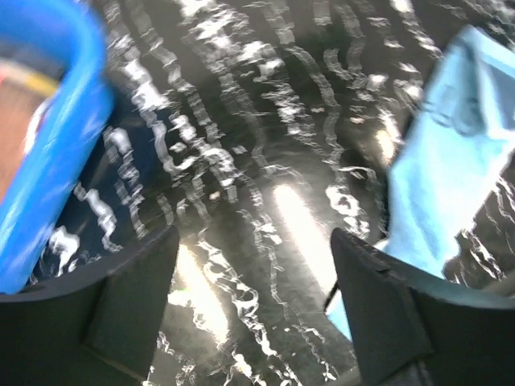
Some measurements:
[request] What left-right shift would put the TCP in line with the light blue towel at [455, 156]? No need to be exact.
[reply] 9 in to the right to line up with the light blue towel at [455, 156].
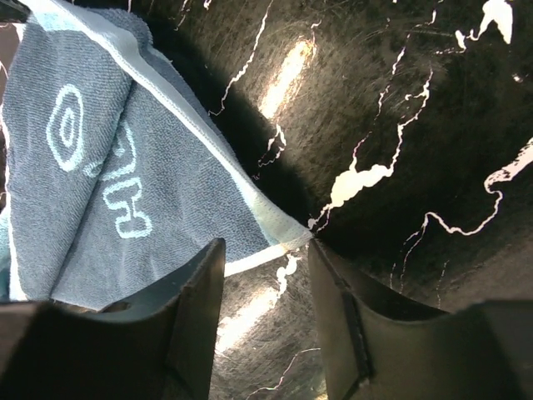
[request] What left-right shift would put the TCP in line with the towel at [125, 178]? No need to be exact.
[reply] 3 in to the left to line up with the towel at [125, 178].
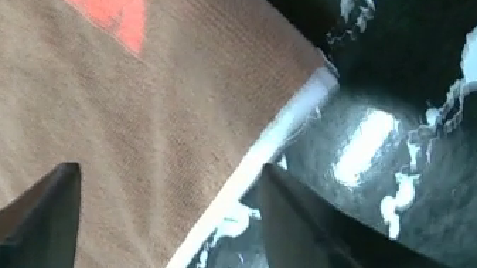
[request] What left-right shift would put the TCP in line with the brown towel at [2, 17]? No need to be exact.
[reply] 3 in to the left to line up with the brown towel at [2, 17].
